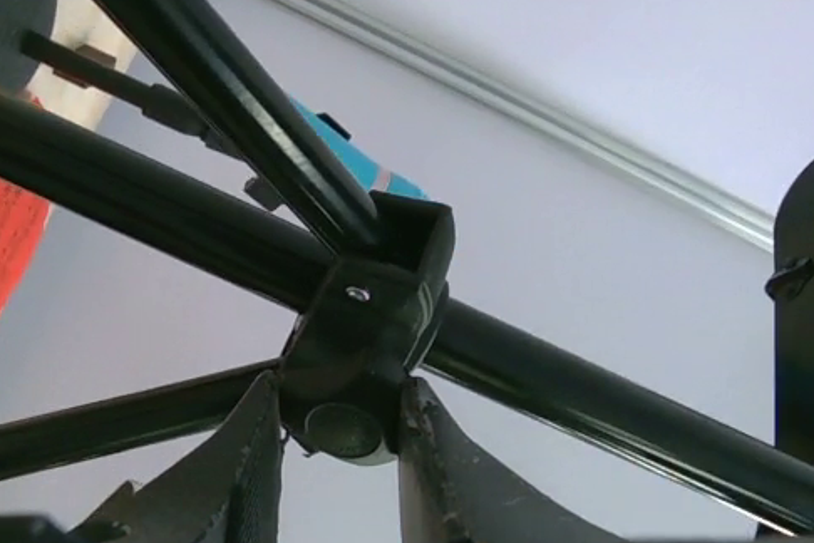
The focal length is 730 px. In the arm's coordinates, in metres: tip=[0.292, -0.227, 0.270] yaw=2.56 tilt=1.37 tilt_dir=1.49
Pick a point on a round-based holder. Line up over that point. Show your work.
Round-based holder: at (7, 7)
Going straight down, the gripper lands: left of the image
Offset right in the image ≈ 0.002 m
Offset up in the image ≈ -0.343 m
Image right, in the arm's axes = (cos(yaw), sin(yaw)) = (cos(2.56), sin(2.56)) = (-0.836, 0.549)
Image up, in the arm's axes = (-sin(yaw), cos(yaw)) = (-0.549, -0.836)
Move = offset right × image right + offset up × image up = 0.002 × (-0.836, 0.549) + (-0.343) × (-0.549, -0.836) = (0.187, 0.288) m
Goal = tip + move = (0.292, -0.227) + (0.187, 0.288) = (0.479, 0.061) m
Distance to move = √(0.187² + 0.288²) = 0.343 m
Lined up before moving (within 0.02 m)? 0.343 ≥ 0.02, so no
